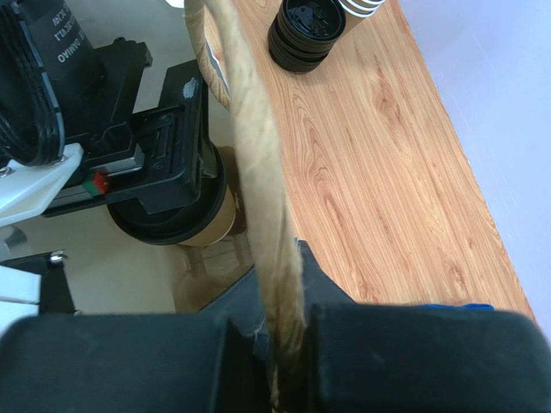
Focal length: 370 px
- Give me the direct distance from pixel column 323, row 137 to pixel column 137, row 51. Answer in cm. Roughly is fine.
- Around 39 centimeters.
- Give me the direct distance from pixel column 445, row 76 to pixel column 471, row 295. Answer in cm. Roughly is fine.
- Around 40 centimeters.
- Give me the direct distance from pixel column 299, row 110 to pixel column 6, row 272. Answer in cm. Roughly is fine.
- Around 48 centimeters.
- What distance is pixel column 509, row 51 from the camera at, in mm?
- Around 578 millimeters.
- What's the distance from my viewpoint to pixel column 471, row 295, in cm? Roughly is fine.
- Around 60 centimeters.
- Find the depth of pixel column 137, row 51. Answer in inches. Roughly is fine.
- Around 7 inches.
